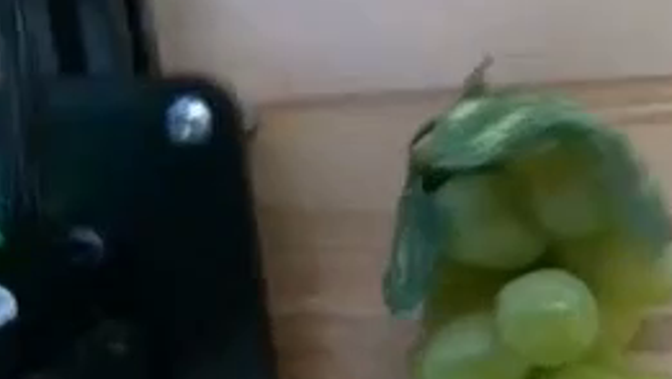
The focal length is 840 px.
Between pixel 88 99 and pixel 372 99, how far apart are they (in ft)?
0.195

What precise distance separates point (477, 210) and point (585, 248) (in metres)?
0.022

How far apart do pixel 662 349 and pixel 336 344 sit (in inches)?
3.25

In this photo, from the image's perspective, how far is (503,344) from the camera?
6.00 inches

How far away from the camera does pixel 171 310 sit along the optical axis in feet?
0.648

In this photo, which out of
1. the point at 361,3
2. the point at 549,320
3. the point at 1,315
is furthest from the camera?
the point at 361,3

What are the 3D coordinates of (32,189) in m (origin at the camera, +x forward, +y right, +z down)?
(0.191, -0.062, 0.001)

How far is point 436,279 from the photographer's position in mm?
165

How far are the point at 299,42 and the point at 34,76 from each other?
0.179 feet

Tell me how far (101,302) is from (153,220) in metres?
0.021

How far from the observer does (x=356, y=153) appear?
0.202 m

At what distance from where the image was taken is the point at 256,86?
204mm

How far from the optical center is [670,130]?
18.2 centimetres

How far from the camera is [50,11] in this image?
7.58 inches

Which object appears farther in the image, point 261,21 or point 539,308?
point 261,21

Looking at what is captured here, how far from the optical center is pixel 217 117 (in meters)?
0.187

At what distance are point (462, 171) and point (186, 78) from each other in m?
0.066

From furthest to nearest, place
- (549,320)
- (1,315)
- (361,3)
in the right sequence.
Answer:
(361,3) > (1,315) > (549,320)

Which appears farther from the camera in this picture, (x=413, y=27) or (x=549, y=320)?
(x=413, y=27)

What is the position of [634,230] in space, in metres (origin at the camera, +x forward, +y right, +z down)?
(0.149, 0.055, 0.007)

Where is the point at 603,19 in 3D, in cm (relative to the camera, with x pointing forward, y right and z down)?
(18.1, 5.9, -3.8)

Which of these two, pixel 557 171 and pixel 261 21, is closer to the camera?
pixel 557 171

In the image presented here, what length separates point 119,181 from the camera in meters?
0.194
